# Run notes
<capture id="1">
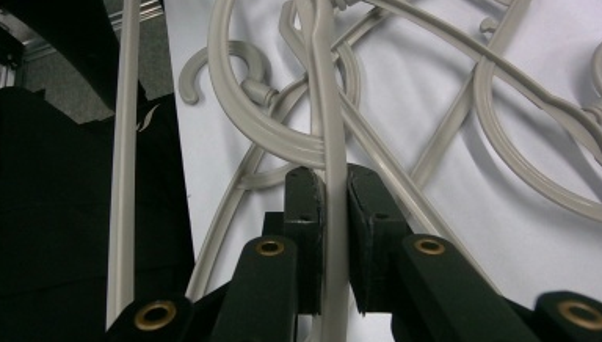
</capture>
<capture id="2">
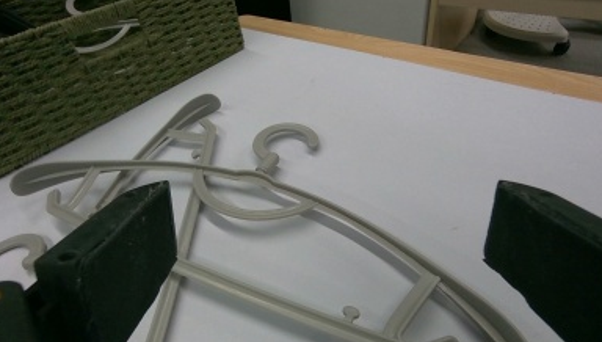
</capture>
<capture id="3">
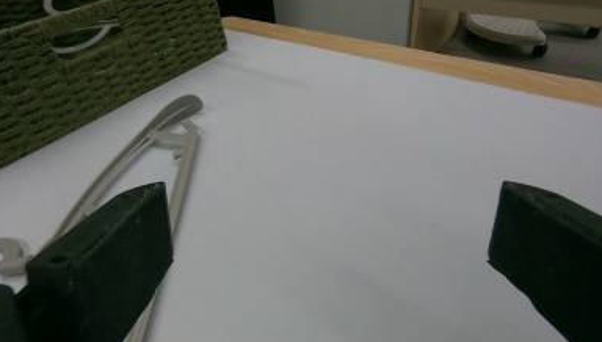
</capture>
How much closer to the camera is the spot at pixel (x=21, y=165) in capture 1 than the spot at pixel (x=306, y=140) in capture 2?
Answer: 0.089 metres.
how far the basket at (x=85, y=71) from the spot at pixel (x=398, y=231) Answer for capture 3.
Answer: 0.394 metres.
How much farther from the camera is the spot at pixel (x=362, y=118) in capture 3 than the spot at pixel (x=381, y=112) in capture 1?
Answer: 0.148 metres.
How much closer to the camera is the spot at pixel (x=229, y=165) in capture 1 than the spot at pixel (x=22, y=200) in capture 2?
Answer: 0.119 metres.
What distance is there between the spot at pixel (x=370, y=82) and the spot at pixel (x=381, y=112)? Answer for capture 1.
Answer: 0.024 metres.
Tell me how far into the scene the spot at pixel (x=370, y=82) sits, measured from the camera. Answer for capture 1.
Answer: 0.227 metres.
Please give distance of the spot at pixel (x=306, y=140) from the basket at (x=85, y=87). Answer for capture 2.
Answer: 0.271 metres.
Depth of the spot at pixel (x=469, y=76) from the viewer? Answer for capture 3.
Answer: 0.434 metres.
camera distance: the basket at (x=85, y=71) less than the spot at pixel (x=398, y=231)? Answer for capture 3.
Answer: No.
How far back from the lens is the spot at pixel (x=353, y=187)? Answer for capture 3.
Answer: 0.293 metres.
